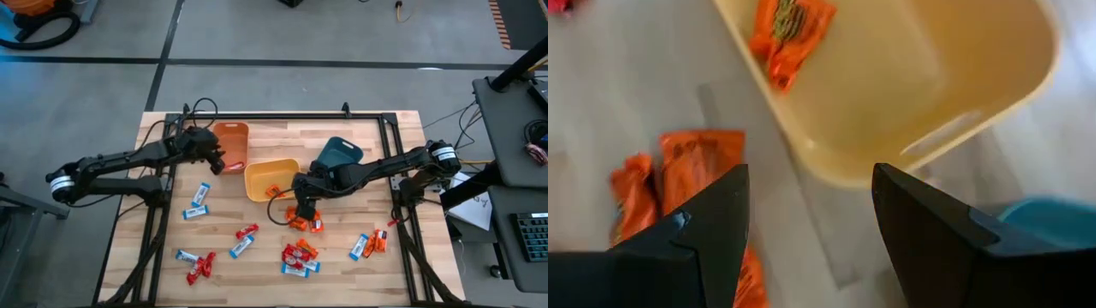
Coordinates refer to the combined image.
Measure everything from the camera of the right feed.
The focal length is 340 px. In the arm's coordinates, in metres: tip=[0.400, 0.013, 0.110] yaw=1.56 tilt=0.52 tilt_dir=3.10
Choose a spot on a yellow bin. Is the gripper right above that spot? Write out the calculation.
Yellow bin: pixel (958, 53)
Spot straight below the gripper: (801, 181)
Error right in the image: about 0.101 m
Error up in the image: about 0.081 m
Image right, in the arm's axes = (cos(yaw), sin(yaw)) = (cos(1.56), sin(1.56)) = (0.011, 1.000)
Image up, in the arm's axes = (-sin(yaw), cos(yaw)) = (-1.000, 0.011)
Move = error right * image right + error up * image up = 0.101 * (0.011, 1.000) + 0.081 * (-1.000, 0.011) = (-0.080, 0.102) m
Goal = tip + move = (0.400, 0.013) + (-0.080, 0.102) = (0.320, 0.115) m
Distance to move = sqrt((-0.080)^2 + 0.102^2) = 0.130 m
Lined up (within 0.02 m)? 0.130 >= 0.02, so no
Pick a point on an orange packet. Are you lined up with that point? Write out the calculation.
Orange packet: pixel (788, 26)
Spot straight below the gripper: (801, 181)
Error right in the image: about -0.009 m
Error up in the image: about 0.097 m
Image right, in the arm's axes = (cos(yaw), sin(yaw)) = (cos(1.56), sin(1.56)) = (0.011, 1.000)
Image up, in the arm's axes = (-sin(yaw), cos(yaw)) = (-1.000, 0.011)
Move = error right * image right + error up * image up = -0.009 * (0.011, 1.000) + 0.097 * (-1.000, 0.011) = (-0.097, -0.008) m
Goal = tip + move = (0.400, 0.013) + (-0.097, -0.008) = (0.303, 0.005) m
Distance to move = sqrt((-0.097)^2 + (-0.008)^2) = 0.097 m
Lined up (within 0.02 m)? 0.097 >= 0.02, so no
